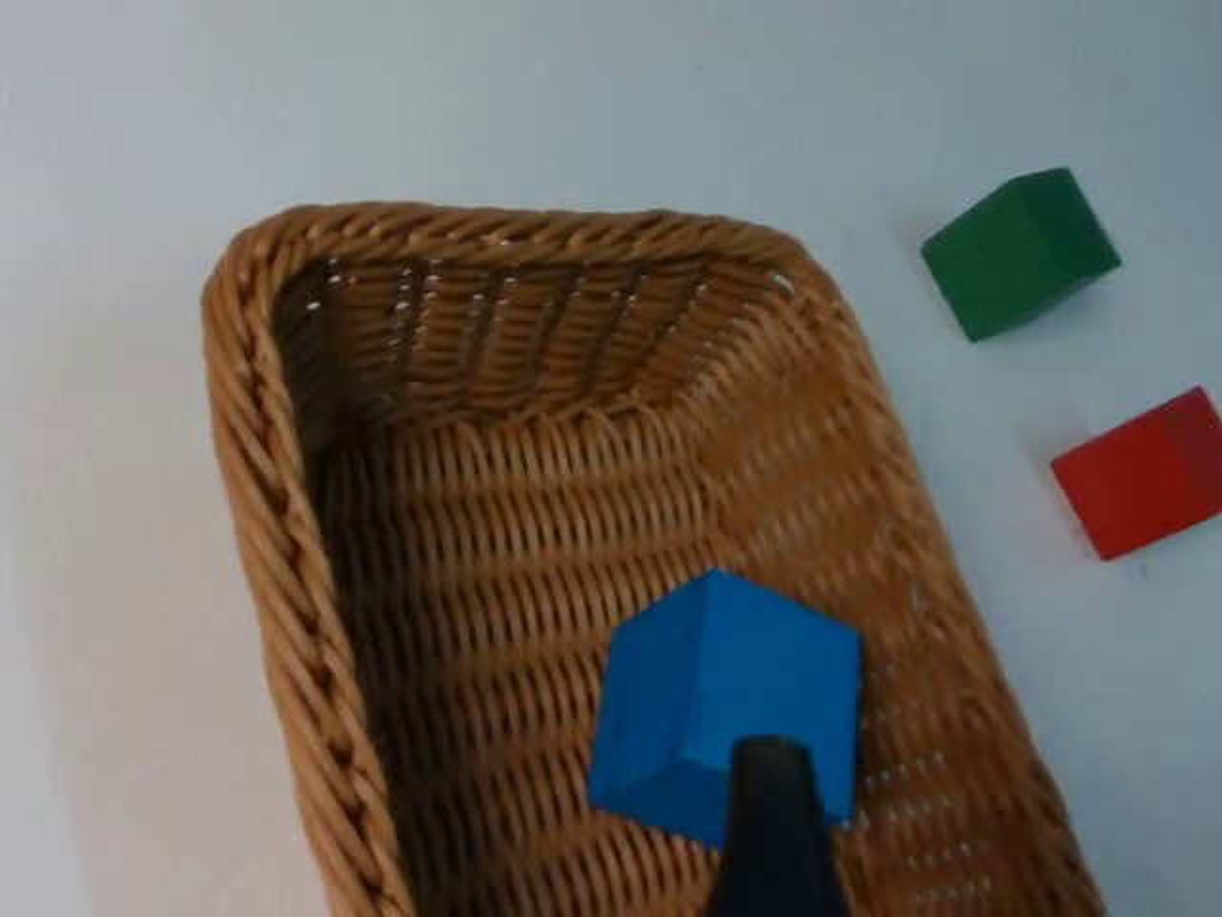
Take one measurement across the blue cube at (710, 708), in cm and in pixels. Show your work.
True span ≈ 7.0 cm
Endpoints: (603, 691), (855, 731)
Span in pixels = √((855 - 603)² + (731 - 691)²) = 255 px
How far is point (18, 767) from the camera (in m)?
0.258
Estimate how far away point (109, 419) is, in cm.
30.0
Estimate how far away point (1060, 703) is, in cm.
46.5
